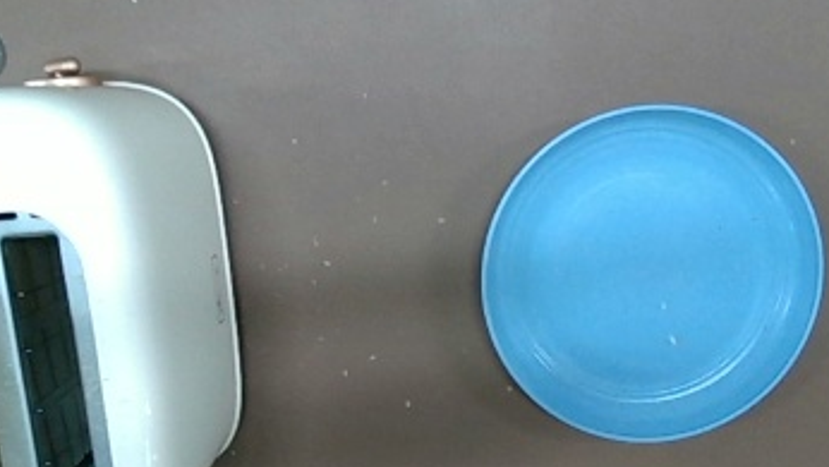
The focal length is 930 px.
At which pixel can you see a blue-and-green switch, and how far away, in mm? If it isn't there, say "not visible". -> not visible
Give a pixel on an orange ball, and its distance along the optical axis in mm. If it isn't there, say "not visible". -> not visible
Find a white toaster and give the pixel. If it isn't there, say "not visible". -> column 168, row 279
